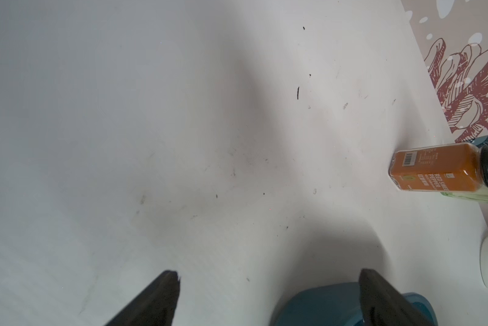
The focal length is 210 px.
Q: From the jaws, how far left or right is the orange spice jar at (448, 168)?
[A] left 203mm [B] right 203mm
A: B
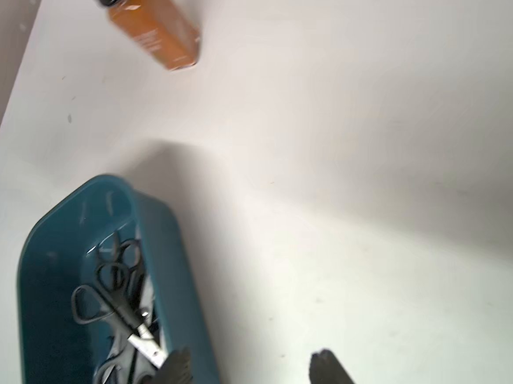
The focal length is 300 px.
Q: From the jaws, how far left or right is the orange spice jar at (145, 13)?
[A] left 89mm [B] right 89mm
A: A
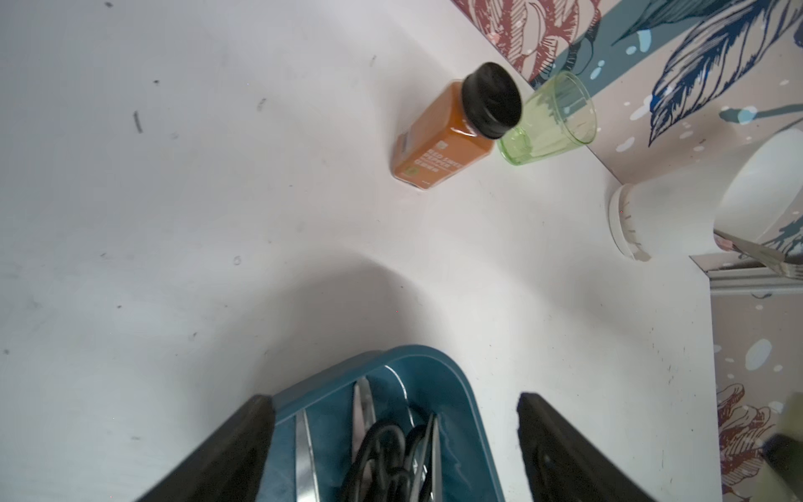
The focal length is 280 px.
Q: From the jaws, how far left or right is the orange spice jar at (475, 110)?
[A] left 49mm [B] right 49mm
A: B
